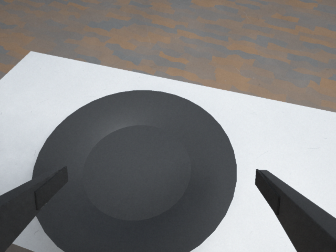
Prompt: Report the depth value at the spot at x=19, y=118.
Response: 26.3 centimetres

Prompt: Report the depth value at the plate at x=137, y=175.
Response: 21.7 centimetres

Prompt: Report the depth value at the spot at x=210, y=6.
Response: 40.6 centimetres

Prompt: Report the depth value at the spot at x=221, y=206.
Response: 18.8 centimetres

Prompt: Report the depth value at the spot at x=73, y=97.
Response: 28.1 centimetres

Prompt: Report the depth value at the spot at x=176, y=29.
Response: 36.5 centimetres

